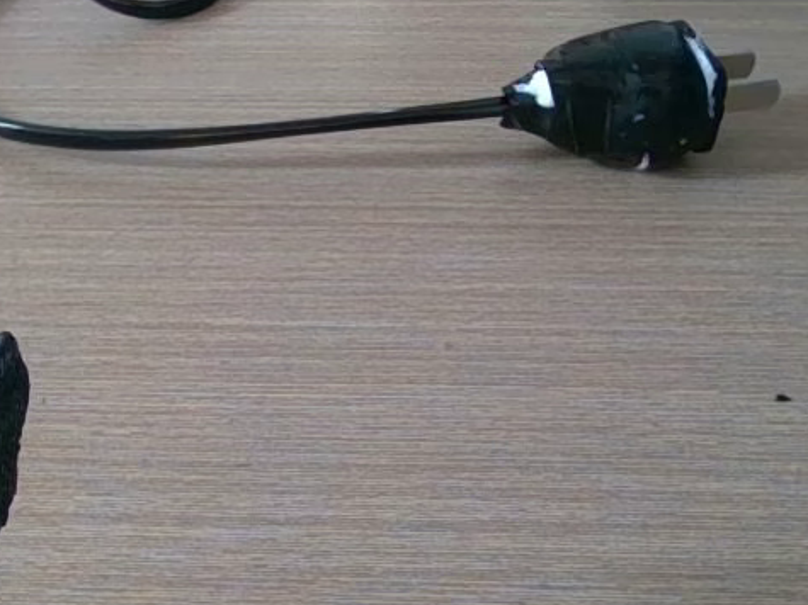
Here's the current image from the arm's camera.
Q1. The black plug should sit in the middle of the final image. Trimming is not allowed, only adding canvas: which side, right or left?
A1. Right.

Q2. Moving the black plug the least distance sideways to touch a side border, which border, right or left, would it touch?
A2. Right.

